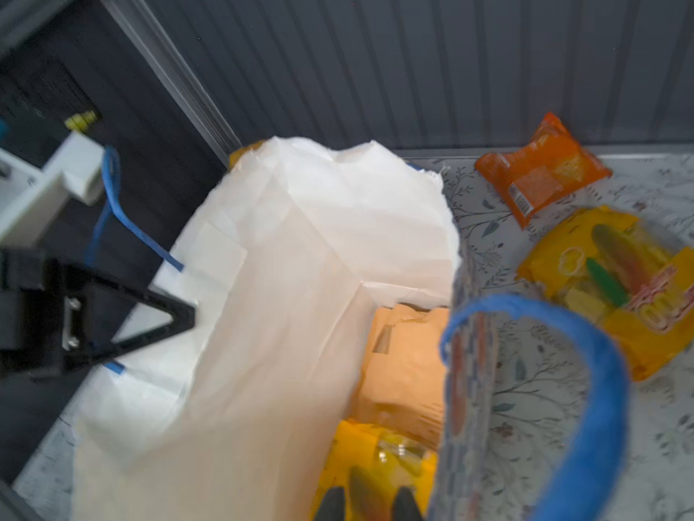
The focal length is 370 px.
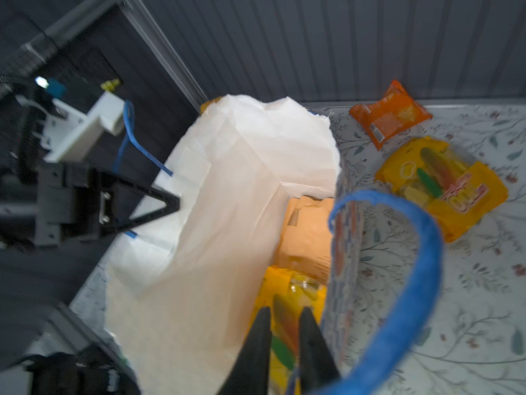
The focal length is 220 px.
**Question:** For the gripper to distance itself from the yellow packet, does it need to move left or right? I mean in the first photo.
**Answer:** left

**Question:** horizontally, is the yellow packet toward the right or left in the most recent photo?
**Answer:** right

